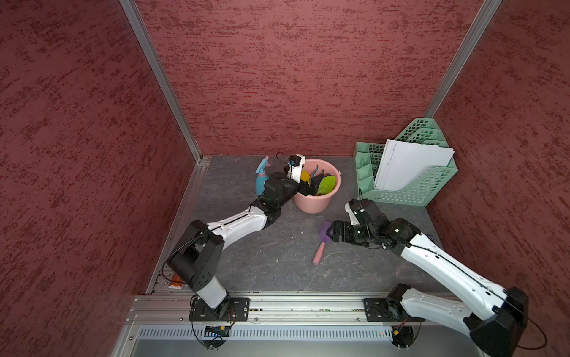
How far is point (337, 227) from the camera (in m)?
0.687
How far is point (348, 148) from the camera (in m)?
1.221
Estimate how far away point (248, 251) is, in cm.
89.0
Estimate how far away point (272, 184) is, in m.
0.632
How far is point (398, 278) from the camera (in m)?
0.830
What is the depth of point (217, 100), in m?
0.995
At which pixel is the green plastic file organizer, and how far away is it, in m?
(423, 185), 0.928 m
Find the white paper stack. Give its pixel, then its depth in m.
(399, 161), 0.928 m
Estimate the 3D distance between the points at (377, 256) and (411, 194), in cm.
33.2
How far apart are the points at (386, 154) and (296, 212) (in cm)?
47.3
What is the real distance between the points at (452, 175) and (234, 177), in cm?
98.2
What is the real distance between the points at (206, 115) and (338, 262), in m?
0.908
